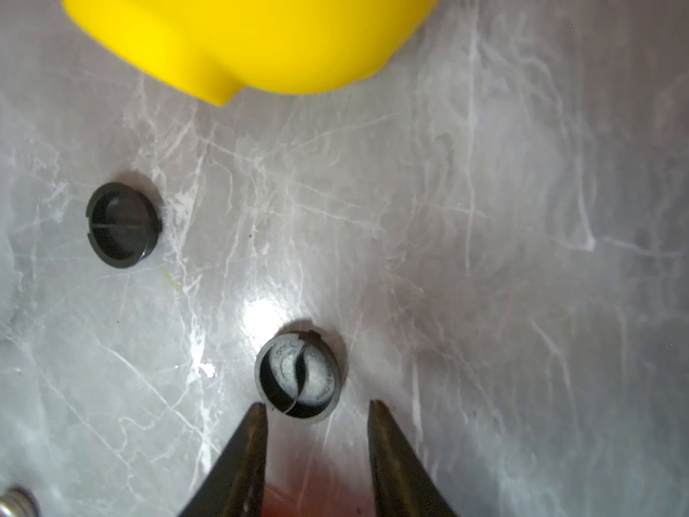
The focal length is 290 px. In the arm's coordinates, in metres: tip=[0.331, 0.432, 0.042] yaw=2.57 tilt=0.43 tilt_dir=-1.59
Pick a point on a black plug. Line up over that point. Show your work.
Black plug: at (297, 382)
Where the gripper would land: (333, 381)
Gap right in the image ≈ -0.015 m
Gap up in the image ≈ -0.004 m
Image right, in the arm's axes = (cos(yaw), sin(yaw)) = (cos(2.57), sin(2.57)) = (-0.841, 0.541)
Image up, in the arm's axes = (-sin(yaw), cos(yaw)) = (-0.541, -0.841)
Move = gap right × image right + gap up × image up = -0.015 × (-0.841, 0.541) + (-0.004) × (-0.541, -0.841) = (0.015, -0.005) m
Target = tip + move = (0.331, 0.432) + (0.015, -0.005) = (0.346, 0.427) m
Length of the move = √(0.015² + (-0.005)²) = 0.016 m
Lined up before moving (within 0.02 m)? 0.016 < 0.02, so yes
